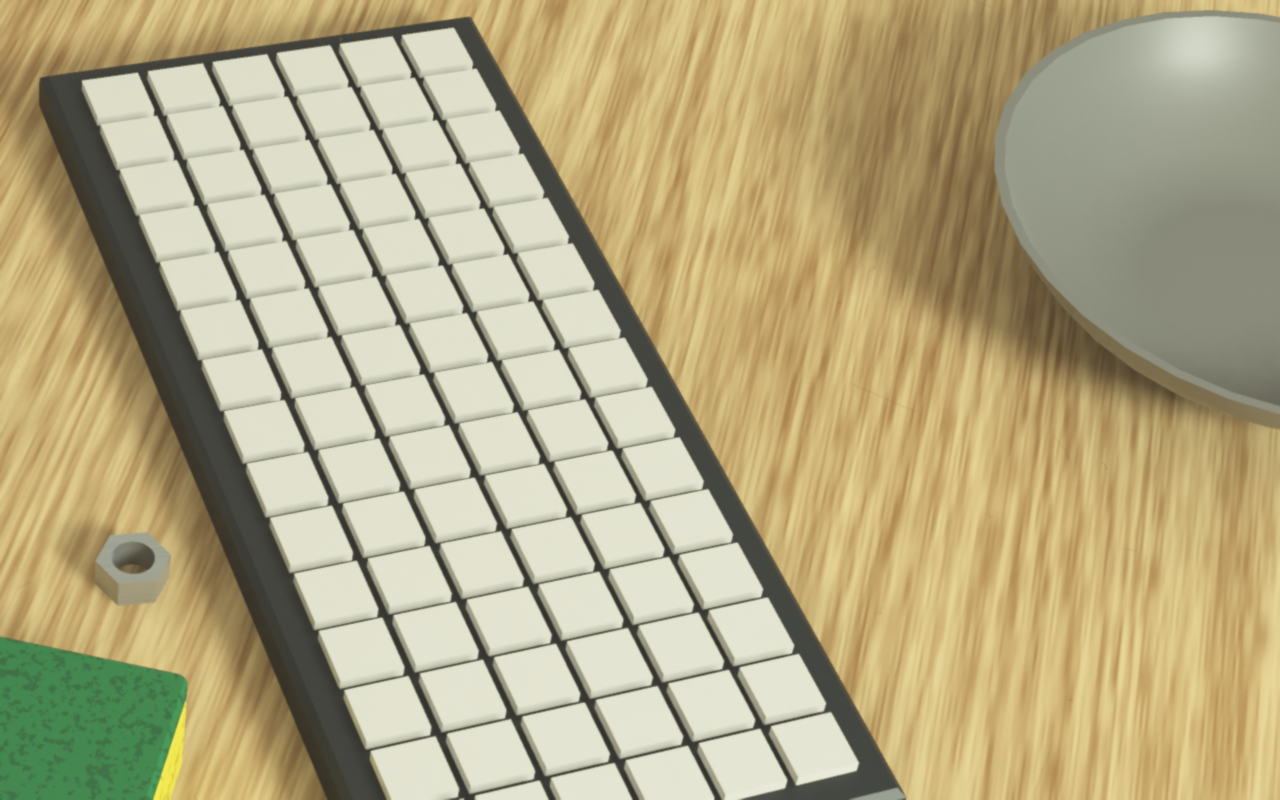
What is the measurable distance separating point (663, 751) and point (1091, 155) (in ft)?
0.889

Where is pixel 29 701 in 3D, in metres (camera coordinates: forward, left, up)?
(0.737, 0.138, -0.068)

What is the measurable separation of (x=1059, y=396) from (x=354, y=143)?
0.208 meters

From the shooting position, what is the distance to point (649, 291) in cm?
90.8

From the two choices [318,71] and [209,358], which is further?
[318,71]

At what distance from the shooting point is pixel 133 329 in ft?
2.834

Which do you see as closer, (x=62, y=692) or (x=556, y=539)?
(x=62, y=692)

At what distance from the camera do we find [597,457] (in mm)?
836

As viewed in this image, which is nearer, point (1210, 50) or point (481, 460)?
point (481, 460)

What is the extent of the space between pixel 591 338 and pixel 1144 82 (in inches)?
8.18

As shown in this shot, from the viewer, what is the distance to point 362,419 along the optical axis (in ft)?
2.735

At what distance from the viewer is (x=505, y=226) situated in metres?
0.893

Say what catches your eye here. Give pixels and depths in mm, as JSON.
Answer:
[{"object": "nut", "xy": [132, 554], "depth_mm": 808}]

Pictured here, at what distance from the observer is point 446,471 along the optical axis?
2.707 ft

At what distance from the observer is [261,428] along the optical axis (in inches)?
32.53

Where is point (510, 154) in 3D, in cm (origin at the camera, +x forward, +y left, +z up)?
(91.8, 3.6, 6.9)

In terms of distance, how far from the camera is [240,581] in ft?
2.642

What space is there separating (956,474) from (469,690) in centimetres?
16.8
